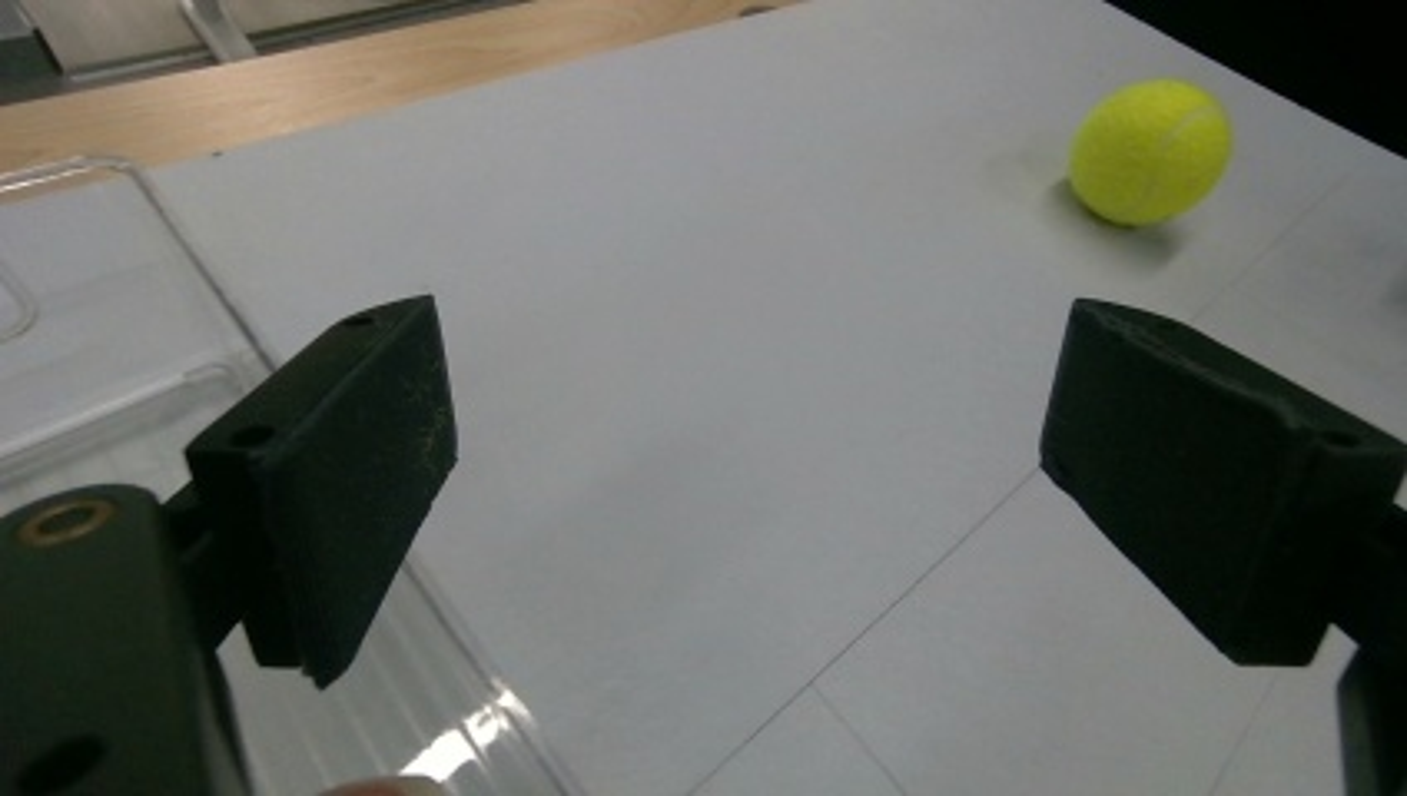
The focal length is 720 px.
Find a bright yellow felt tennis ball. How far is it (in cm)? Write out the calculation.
Location: (1149, 154)
Edge pixels: (1149, 81), (1149, 223)
Span in the image = 223 - 81 = 142 px
True span ~ 6.4 cm
Distance from the camera = focal length * true span / span in the image = 720 * 6.4 / 142 = 32.5 cm
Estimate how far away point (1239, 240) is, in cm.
37.7
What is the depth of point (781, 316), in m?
0.282
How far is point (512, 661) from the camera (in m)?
0.186
